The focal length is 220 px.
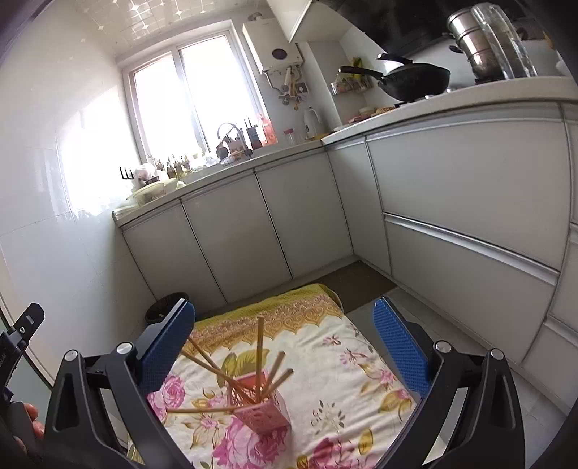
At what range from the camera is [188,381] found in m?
0.439

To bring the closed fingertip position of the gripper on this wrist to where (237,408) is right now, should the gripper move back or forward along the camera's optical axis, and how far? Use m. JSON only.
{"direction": "forward", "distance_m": 0.131}

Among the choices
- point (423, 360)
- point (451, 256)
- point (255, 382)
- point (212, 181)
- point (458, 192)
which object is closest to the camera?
point (423, 360)

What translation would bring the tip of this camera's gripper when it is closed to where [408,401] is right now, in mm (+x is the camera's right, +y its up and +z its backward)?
(204, -235, -124)

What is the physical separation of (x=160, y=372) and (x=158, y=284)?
1.245m

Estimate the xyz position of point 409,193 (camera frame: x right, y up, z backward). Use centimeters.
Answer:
(41.2, 14.9, -64.4)

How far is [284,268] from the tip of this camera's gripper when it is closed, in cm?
111.9

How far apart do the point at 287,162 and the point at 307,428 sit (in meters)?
1.094

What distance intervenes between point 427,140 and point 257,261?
981 millimetres

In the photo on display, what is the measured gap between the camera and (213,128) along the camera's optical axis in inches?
61.11

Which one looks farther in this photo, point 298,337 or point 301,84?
point 301,84

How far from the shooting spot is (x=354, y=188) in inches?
39.66

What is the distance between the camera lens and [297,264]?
125.4 centimetres

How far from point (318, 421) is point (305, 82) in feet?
6.352

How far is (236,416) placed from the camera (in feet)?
0.855

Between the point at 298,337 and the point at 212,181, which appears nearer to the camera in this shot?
the point at 298,337

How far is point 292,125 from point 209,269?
1200 mm

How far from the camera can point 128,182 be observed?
1.210 metres

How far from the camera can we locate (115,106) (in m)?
1.105

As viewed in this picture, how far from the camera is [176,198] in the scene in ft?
3.341

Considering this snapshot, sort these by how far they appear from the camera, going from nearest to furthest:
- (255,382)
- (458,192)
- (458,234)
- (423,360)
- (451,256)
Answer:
(423,360) < (255,382) < (458,192) < (458,234) < (451,256)

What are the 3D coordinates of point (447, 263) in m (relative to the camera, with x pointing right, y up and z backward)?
(0.513, -0.080, -0.564)

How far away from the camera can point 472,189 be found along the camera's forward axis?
1.275 ft

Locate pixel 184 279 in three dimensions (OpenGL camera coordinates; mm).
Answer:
(-554, -224, -1124)

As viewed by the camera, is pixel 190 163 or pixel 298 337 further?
pixel 190 163

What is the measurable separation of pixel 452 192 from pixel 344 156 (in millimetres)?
592

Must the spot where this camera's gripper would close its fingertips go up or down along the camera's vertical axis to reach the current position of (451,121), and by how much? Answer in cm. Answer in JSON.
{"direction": "up", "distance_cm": 31.5}
